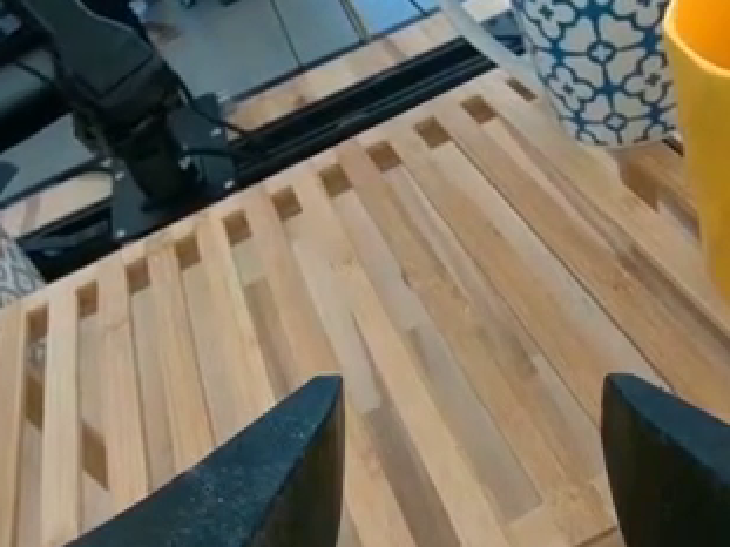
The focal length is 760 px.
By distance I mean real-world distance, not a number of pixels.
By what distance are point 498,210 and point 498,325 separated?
64 millimetres

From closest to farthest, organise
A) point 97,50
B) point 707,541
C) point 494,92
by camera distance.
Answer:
point 707,541
point 494,92
point 97,50

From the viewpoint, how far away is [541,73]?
32.2cm

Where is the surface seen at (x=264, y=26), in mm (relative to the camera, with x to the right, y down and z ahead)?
(-400, -988, 3070)

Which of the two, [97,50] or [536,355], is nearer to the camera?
[536,355]

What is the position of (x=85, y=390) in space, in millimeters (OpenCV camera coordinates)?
(-119, 50, 332)

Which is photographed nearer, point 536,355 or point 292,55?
point 536,355

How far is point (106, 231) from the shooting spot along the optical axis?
0.737m

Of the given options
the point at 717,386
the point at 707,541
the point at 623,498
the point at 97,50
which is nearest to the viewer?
the point at 707,541

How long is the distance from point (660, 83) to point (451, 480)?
0.177 meters

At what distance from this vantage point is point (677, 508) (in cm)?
8.1

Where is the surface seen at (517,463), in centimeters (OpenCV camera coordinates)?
(4.8, 6.0, 23.6)

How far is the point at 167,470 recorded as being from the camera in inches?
11.10

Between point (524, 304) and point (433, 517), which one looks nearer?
point (433, 517)

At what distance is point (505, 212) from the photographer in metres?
0.319

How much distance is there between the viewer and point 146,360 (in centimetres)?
33.1

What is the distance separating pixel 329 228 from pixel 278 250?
0.026 metres

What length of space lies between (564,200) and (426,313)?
7.5cm

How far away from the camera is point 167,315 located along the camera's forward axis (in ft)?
1.139

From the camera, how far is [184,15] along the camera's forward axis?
3.517 meters

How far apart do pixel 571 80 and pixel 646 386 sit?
9.10 inches

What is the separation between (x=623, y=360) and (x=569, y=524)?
60mm

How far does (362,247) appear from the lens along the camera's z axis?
337mm
